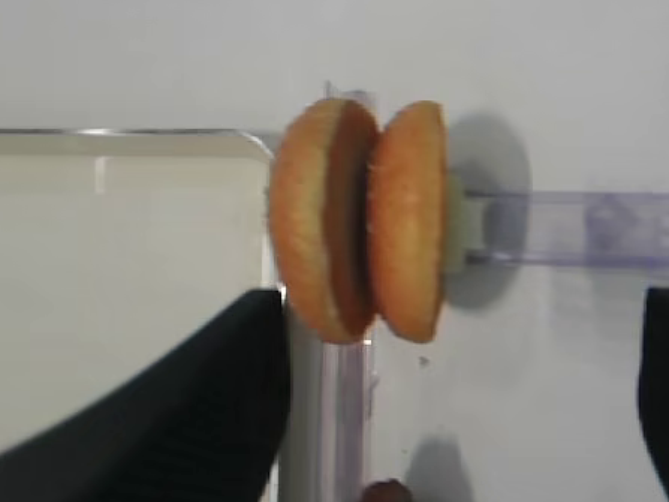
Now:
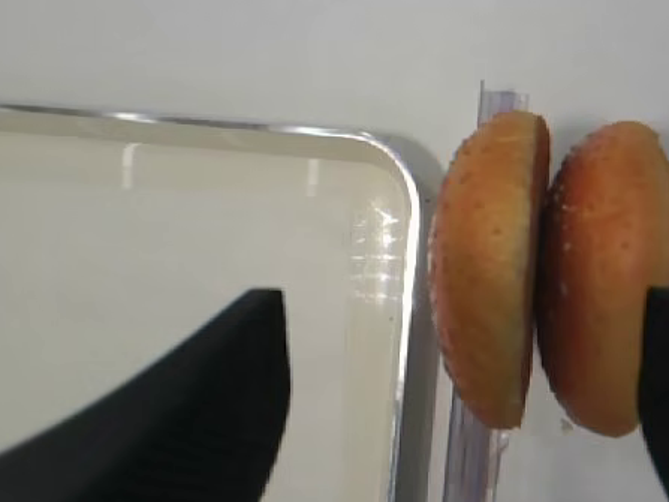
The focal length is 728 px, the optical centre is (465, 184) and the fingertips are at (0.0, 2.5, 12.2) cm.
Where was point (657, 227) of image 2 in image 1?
[427, 174]
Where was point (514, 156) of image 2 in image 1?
[318, 127]
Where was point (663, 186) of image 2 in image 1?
[434, 145]
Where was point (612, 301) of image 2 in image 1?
[397, 230]
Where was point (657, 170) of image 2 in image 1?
[430, 133]
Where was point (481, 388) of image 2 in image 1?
[305, 304]
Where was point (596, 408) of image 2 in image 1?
[399, 316]
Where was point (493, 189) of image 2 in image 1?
[301, 151]
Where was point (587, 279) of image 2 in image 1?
[381, 217]
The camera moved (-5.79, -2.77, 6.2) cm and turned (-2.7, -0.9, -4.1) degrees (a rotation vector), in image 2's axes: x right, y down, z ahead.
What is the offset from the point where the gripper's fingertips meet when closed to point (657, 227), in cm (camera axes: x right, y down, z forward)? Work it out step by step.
Same point in image 1: (427, 174)
Lens distortion: small
Corrected for the turn = (427, 174) rotated by (2.7, 0.9, 4.1) degrees = (440, 137)
Disparity in x = 440 - 657 = -217 px
Pixels from centre = 440 - 465 = -25 px
Depth = (focal length * move right - pixels from centre * move ahead) / disparity = (728 * (-5.79) - (-25) * 6.2) / (-217) = (-4215.12 - (-155)) / (-217) = -4060.12 / (-217) = 18.7 cm
Right of the camera = (x - centre x) * depth / focal length = (657 - 465) * 18.7 / 728 = 4.9 cm
Down from the camera = (y - centre y) * depth / focal length = (227 - 184) * 18.7 / 728 = 1.1 cm
From the fingertips = (right, down, depth) - fingertips = (4.9, 1.1, 18.7) - (0.0, 2.5, 12.2) = (4.9, -1.4, 6.5) cm
Between the fingers? no
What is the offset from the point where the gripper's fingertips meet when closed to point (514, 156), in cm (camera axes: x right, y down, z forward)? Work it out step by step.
Same point in image 1: (318, 127)
Lens distortion: small
Corrected for the turn = (318, 127) rotated by (2.7, 0.9, 4.1) degrees = (335, 83)
Disparity in x = 335 - 514 = -179 px
Pixels from centre = 335 - 465 = -130 px
Depth = (focal length * move right - pixels from centre * move ahead) / disparity = (728 * (-5.79) - (-130) * 6.2) / (-179) = (-4215.12 - (-806)) / (-179) = -3409.12 / (-179) = 19.0 cm
Right of the camera = (x - centre x) * depth / focal length = (514 - 465) * 19.0 / 728 = 1.3 cm
Down from the camera = (y - centre y) * depth / focal length = (156 - 184) * 19.0 / 728 = -0.7 cm
From the fingertips = (right, down, depth) - fingertips = (1.3, -0.7, 19.0) - (0.0, 2.5, 12.2) = (1.3, -3.2, 6.8) cm
Between the fingers? no
